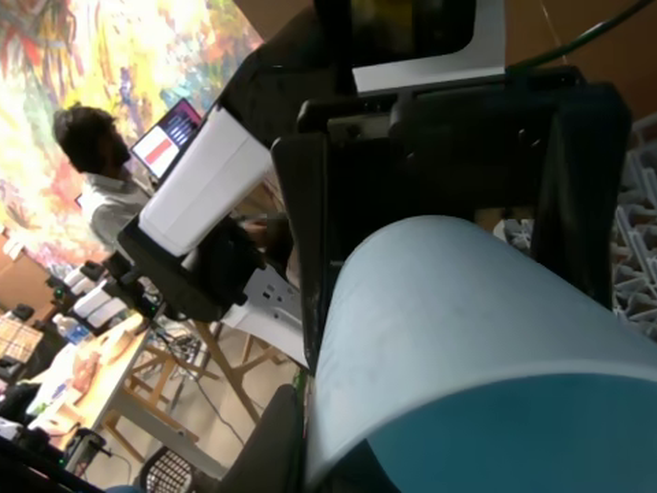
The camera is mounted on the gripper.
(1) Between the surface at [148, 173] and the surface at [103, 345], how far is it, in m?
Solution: 1.327
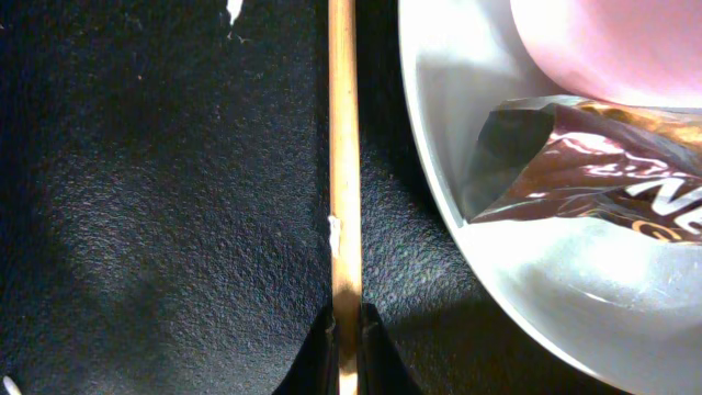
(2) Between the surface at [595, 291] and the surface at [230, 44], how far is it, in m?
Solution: 0.119
